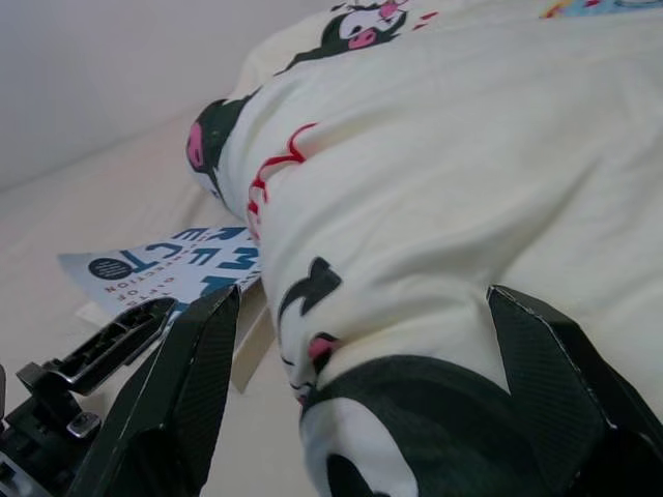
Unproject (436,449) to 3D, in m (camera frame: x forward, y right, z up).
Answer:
(0.097, 0.025, -0.048)

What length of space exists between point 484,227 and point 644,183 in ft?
0.162

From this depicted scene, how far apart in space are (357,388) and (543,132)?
0.111 metres

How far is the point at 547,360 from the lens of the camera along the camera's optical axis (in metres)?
0.083

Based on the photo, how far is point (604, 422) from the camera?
0.066 meters

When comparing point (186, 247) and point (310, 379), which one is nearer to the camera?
point (310, 379)

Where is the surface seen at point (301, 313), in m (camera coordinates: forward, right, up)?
(0.138, -0.009, -0.023)

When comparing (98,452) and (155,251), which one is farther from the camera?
(155,251)

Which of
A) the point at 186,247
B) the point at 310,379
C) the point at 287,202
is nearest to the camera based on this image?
the point at 310,379

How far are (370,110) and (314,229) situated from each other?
2.82 inches

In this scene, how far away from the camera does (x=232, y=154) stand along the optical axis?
0.979 ft

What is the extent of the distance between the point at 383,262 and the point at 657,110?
111 millimetres

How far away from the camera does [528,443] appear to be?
87 millimetres

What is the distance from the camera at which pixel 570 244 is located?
120 millimetres

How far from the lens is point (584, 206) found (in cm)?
12.5

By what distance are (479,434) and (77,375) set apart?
0.209m

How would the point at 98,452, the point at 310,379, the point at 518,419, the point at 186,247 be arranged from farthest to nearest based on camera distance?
the point at 186,247 > the point at 310,379 > the point at 518,419 > the point at 98,452

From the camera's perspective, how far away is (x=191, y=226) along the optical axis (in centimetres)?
43.7

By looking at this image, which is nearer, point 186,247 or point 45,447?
point 45,447

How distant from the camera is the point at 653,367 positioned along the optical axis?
0.324 ft

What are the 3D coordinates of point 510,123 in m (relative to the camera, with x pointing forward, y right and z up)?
(0.157, 0.067, 0.045)

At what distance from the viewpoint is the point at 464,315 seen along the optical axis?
11.6 centimetres

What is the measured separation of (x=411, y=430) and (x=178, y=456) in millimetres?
56
